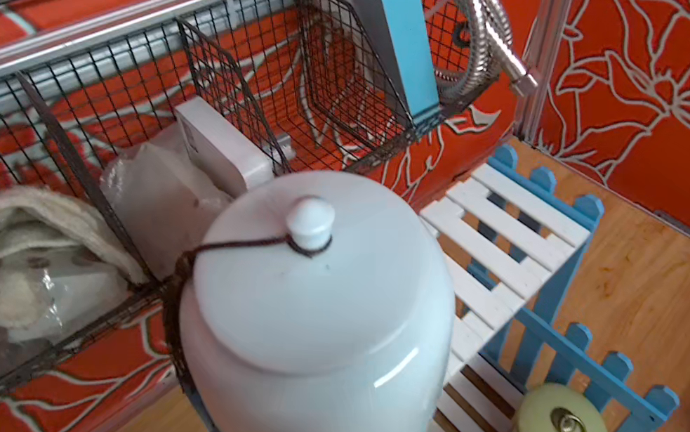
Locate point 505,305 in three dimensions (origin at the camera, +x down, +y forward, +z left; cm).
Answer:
(5.6, 31.5, -10.9)

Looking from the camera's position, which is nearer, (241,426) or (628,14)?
(241,426)

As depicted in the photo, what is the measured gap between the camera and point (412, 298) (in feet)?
0.59

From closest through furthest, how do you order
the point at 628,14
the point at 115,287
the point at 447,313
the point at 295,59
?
1. the point at 447,313
2. the point at 115,287
3. the point at 295,59
4. the point at 628,14

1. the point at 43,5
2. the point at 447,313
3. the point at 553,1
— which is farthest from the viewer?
the point at 553,1

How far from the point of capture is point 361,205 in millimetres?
204

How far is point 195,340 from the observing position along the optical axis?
7.54 inches

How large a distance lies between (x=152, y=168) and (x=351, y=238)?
216mm

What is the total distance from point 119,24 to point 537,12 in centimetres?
66.1

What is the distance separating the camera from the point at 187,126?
37.0 cm

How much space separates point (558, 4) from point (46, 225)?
768 millimetres

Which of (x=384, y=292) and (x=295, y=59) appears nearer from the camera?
(x=384, y=292)

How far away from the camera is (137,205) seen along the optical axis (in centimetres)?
35.0

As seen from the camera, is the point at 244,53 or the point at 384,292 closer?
the point at 384,292

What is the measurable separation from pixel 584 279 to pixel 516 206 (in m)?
0.35

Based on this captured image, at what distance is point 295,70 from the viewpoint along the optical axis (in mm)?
497

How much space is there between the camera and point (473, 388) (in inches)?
21.42

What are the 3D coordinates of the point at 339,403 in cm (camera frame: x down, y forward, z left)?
(6.5, 17.5, 0.2)

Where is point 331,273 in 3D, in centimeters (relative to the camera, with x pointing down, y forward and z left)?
(2.1, 18.3, 0.5)

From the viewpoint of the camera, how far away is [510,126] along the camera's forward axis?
35.63 inches

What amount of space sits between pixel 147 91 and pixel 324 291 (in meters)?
0.27

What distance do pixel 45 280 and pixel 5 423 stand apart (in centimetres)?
31.2

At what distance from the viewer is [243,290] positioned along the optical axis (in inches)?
7.26
